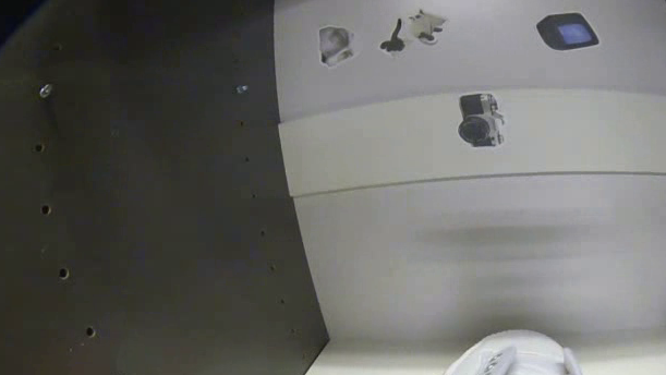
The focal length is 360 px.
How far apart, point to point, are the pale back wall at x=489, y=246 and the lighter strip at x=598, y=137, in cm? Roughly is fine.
13 cm
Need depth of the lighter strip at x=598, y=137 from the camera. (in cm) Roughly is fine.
21 cm
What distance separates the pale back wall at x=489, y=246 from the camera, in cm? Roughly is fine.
24 cm
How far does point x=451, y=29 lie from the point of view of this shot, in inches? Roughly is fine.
10 in
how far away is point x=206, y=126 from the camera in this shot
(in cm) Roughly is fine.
23 cm
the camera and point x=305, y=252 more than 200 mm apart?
Yes
